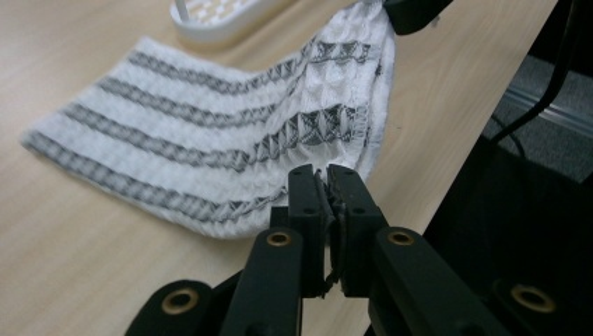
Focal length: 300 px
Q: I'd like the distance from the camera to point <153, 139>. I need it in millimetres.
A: ~224 mm
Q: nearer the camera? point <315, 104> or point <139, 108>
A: point <315, 104>
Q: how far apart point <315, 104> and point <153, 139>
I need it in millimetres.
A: ~160 mm
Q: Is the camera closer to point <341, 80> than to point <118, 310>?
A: yes
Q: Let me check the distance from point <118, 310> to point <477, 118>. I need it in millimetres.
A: ~279 mm
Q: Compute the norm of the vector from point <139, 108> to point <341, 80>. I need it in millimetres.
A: ~193 mm
